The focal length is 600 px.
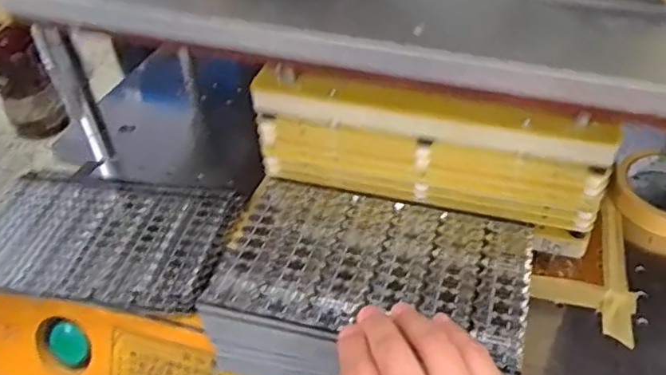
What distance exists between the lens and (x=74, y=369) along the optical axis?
500 millimetres

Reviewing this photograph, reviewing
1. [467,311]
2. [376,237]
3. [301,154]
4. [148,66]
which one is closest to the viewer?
[467,311]

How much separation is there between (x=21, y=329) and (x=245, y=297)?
0.736 feet

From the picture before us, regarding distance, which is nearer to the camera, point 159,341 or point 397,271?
point 397,271

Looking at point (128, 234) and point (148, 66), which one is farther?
point (148, 66)

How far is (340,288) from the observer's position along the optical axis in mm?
377

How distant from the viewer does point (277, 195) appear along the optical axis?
17.32 inches

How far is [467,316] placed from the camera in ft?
1.174

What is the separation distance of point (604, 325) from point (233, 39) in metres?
0.328

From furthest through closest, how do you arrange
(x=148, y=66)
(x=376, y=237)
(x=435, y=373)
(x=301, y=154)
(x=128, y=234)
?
(x=148, y=66), (x=128, y=234), (x=301, y=154), (x=376, y=237), (x=435, y=373)

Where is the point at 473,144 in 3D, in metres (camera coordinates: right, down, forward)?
(0.094, -0.028, 0.393)

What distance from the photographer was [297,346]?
37.0 cm

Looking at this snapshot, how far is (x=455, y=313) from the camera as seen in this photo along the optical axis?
35.7cm

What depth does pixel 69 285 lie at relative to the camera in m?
0.467

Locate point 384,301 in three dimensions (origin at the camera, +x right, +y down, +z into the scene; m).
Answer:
(0.032, 0.069, 0.366)

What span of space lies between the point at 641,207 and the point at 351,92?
0.914 ft

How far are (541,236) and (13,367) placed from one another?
42.8 centimetres

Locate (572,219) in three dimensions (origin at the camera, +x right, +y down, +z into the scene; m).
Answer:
(0.166, 0.023, 0.404)

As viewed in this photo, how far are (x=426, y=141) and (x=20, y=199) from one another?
35.4cm

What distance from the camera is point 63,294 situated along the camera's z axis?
46.2 cm

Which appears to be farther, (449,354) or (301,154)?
(301,154)

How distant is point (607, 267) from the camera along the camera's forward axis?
0.455 metres

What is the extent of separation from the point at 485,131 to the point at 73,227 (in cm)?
34.0
